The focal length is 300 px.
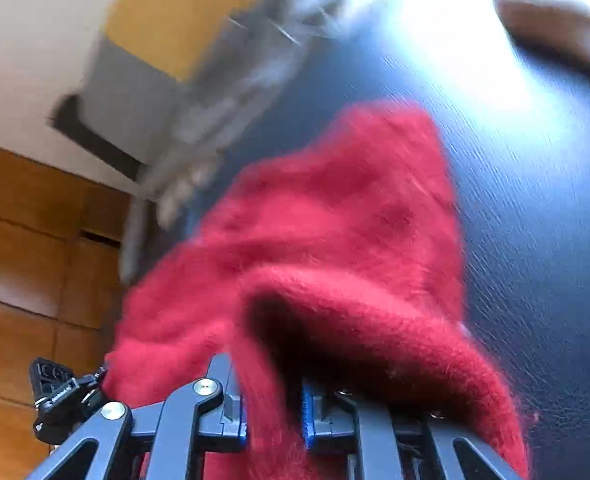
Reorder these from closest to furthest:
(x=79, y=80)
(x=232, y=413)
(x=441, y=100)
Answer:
(x=232, y=413) → (x=441, y=100) → (x=79, y=80)

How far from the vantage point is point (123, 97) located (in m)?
0.756

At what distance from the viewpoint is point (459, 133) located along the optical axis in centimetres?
13.2

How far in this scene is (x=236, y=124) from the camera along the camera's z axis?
1.898 feet

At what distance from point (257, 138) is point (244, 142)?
0.098 ft

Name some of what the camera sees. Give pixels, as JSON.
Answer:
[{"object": "brown garment", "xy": [579, 33]}]

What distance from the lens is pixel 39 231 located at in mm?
957

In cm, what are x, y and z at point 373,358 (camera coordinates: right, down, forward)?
(2.0, 2.8, 6.7)

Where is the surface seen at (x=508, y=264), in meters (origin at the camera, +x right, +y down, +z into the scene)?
(0.087, 0.009, 0.100)

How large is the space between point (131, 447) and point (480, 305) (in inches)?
5.07

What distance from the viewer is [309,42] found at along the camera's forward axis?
42.1cm

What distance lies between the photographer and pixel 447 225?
120mm

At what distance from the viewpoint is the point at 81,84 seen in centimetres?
82.5

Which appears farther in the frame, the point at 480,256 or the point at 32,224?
the point at 32,224

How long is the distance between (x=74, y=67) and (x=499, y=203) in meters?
1.274

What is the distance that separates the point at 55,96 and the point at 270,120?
116.4cm

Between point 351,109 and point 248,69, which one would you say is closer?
point 351,109

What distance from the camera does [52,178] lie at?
1090 mm
